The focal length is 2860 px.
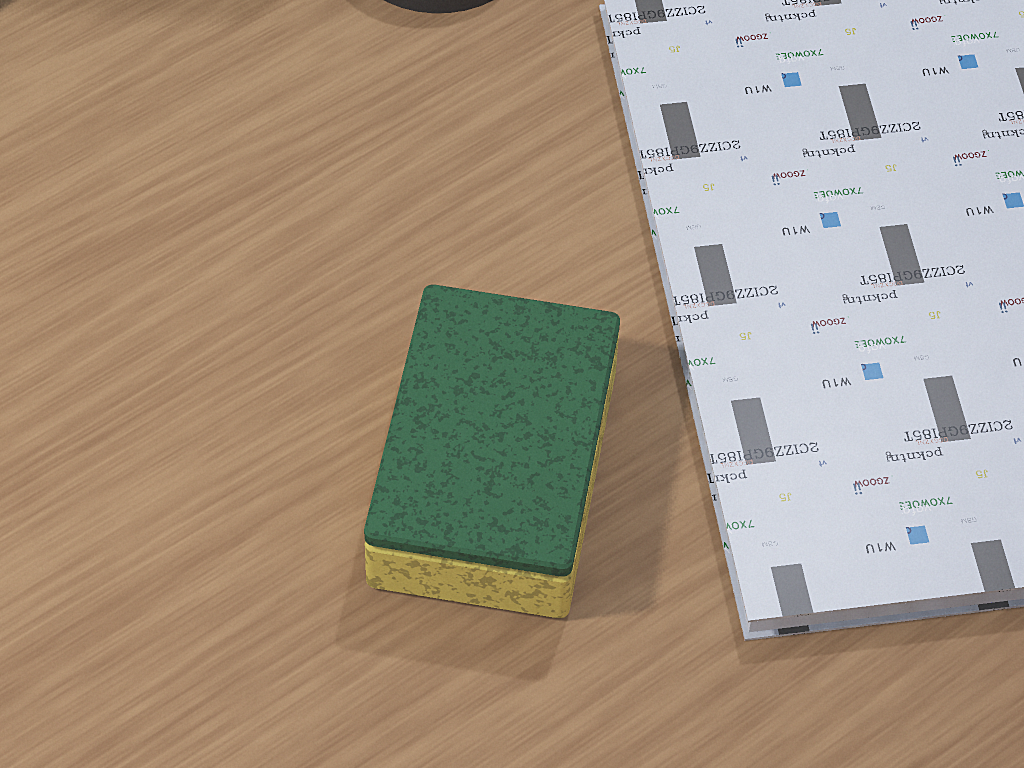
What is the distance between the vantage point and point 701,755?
30.90 inches

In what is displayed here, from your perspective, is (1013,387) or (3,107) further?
(3,107)

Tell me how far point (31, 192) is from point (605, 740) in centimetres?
26.1

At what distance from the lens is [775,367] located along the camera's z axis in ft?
2.782

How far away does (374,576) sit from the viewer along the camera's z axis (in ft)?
2.646

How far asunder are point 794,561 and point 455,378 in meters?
0.110

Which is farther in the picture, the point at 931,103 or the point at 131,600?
the point at 931,103

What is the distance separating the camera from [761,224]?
0.880m

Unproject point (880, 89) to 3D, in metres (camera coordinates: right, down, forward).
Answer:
(0.118, -0.094, 0.913)

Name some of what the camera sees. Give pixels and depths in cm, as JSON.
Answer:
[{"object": "sponge", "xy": [492, 451], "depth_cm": 80.7}]

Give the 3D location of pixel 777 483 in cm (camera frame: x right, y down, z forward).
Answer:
(7.7, 2.9, 82.4)

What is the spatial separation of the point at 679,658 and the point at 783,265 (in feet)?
0.449

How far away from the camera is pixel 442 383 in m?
0.820

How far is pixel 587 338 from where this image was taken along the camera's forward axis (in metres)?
0.831

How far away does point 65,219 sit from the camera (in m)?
0.890

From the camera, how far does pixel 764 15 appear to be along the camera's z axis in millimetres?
931

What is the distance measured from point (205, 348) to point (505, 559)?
0.132 m
